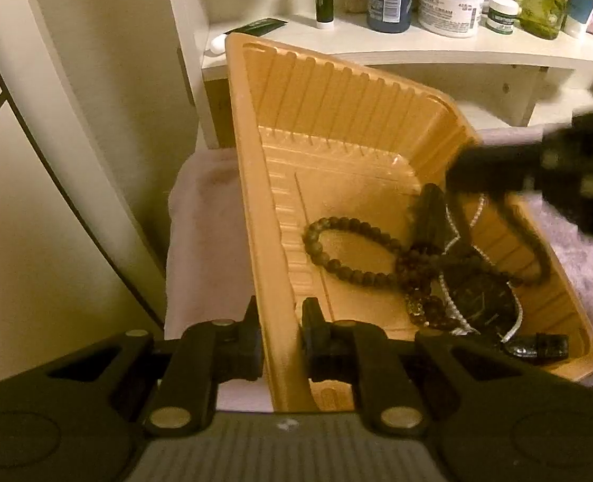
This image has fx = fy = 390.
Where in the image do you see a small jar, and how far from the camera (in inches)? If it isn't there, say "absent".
502,15, 12 in
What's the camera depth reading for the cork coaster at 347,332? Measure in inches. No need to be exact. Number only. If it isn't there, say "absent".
absent
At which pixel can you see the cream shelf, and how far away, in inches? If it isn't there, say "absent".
455,49, 12 in
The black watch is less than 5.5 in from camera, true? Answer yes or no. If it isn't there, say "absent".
no
